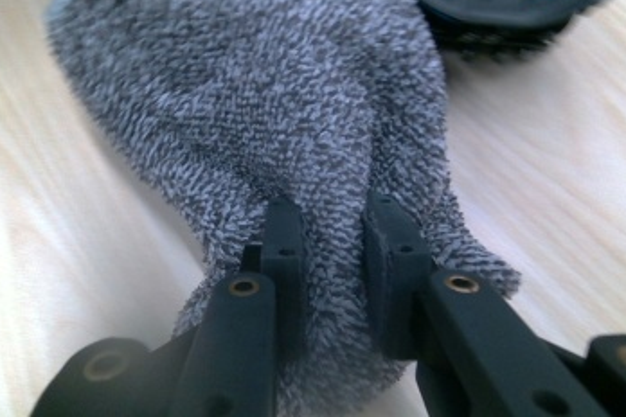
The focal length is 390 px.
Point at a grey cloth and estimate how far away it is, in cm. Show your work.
Position in the image: (261, 88)
Edge pixels: (180, 211), (444, 97)
Size in pixels = sqrt((444 - 180)^2 + (211 - 97)^2) = 288 px
Real size ≈ 6.8 cm
Depth = focal length * real size / size in pixels = 390 * 6.8 / 288 = 9.2 cm
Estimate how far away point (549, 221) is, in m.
0.121
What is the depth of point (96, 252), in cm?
12.7
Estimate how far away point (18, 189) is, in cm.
13.6
